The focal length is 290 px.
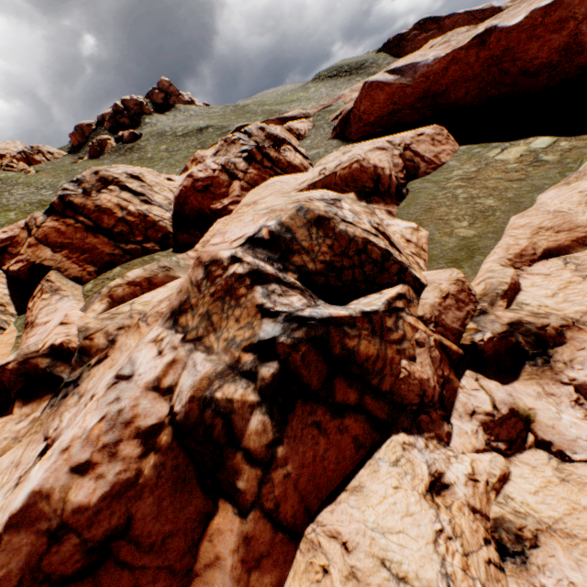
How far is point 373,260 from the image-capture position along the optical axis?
34.2ft

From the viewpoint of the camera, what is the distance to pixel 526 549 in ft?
22.2

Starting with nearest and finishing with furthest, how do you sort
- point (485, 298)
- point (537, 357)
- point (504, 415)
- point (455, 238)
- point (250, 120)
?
1. point (504, 415)
2. point (537, 357)
3. point (485, 298)
4. point (455, 238)
5. point (250, 120)

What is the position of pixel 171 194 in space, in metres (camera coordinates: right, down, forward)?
(-12.73, -10.33, 30.75)

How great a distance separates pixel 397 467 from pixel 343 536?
6.70 feet

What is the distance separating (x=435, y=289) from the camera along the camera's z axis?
423 inches

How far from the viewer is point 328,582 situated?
5695 millimetres

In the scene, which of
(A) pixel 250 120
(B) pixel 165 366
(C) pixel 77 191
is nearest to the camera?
(B) pixel 165 366

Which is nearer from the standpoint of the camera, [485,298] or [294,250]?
[294,250]

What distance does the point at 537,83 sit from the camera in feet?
92.8

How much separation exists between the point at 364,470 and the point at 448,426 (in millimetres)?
3188

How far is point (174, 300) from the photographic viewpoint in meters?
9.80

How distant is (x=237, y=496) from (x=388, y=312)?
630cm

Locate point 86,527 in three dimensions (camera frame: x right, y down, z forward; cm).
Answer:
(-437, 495, 620)

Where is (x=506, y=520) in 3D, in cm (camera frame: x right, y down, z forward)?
(517, 551, 712)

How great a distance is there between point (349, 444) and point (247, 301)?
4.72m

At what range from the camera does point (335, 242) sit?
1038cm

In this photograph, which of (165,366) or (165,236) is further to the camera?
(165,236)

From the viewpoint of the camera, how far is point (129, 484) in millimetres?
6676

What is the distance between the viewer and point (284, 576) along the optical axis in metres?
6.37

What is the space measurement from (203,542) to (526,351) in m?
10.8

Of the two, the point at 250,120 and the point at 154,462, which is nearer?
the point at 154,462

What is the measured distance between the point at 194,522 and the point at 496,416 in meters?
8.64
